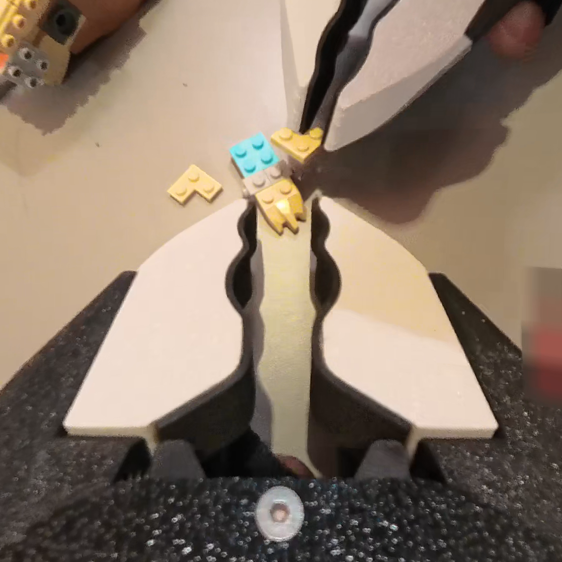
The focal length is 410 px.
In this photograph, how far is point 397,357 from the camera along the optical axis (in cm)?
7.5

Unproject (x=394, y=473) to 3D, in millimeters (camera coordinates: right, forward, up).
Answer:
(16, 59, -26)

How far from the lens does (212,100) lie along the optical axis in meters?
0.179

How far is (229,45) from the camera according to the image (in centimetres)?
18.6

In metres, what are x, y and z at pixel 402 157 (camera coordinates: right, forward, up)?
(0.053, 0.172, 0.055)

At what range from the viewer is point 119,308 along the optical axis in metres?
0.085

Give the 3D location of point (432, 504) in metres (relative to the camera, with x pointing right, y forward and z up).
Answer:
(0.019, 0.053, -0.027)

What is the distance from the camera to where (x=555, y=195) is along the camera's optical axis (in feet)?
0.549

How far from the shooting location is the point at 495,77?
0.593 feet

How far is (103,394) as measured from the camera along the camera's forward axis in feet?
0.229

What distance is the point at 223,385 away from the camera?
7.1cm

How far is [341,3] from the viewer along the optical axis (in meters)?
0.115
